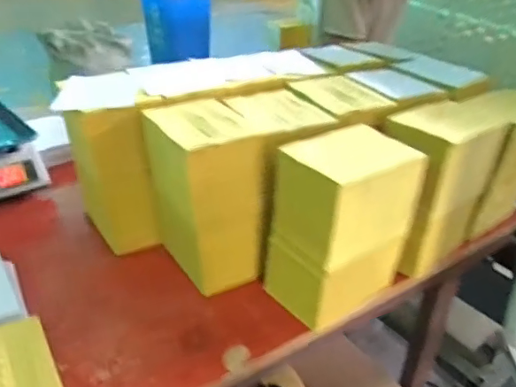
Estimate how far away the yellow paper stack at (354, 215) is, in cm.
69.8
